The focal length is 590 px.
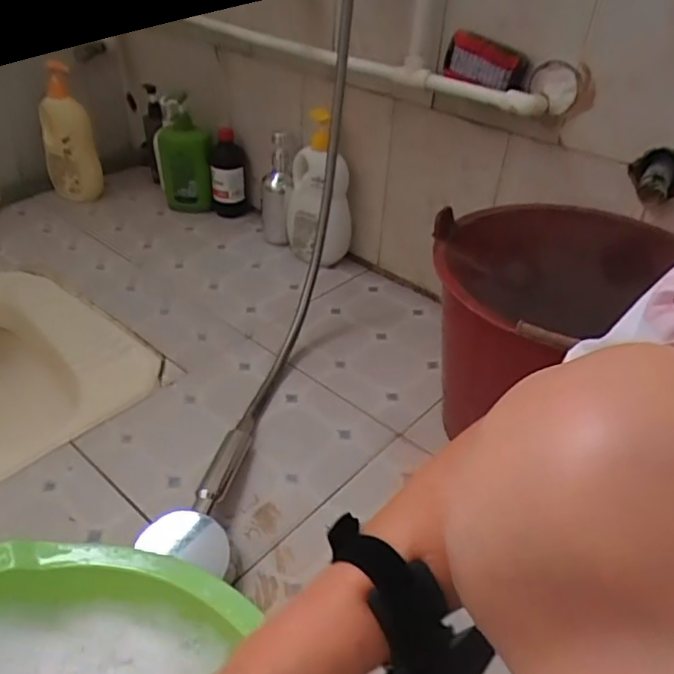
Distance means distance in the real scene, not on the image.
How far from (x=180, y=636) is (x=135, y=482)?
1.005 feet

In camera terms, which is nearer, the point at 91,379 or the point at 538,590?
the point at 538,590

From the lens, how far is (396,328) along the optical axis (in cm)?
96.1

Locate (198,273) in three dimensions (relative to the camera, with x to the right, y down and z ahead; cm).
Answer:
(-25.0, -11.5, 106.8)

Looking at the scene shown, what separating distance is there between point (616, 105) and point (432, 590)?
65.4 centimetres

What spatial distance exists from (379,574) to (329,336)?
0.645 meters

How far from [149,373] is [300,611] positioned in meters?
0.633

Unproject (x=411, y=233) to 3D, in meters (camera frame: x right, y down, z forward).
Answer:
(0.127, -0.174, 0.997)

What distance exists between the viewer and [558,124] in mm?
792

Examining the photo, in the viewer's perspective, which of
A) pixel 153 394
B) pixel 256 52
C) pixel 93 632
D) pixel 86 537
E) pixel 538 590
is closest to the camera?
pixel 538 590

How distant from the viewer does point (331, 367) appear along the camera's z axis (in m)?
0.877

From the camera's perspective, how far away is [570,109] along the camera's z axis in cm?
75.4

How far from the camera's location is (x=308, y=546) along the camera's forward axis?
2.109 ft

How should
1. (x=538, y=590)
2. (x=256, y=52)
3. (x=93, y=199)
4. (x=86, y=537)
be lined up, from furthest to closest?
(x=93, y=199)
(x=256, y=52)
(x=86, y=537)
(x=538, y=590)

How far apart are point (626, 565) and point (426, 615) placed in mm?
154

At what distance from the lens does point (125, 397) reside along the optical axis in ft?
2.753

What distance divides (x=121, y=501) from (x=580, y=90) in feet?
2.475

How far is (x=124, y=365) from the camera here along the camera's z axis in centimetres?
87.6

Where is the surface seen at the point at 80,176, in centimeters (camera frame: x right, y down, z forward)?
(-53.4, -33.4, 122.6)

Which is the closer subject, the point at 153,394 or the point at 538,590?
the point at 538,590

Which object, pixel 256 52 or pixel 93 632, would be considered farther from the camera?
pixel 256 52

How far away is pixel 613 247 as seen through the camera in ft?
2.458

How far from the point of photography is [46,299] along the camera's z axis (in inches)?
39.09
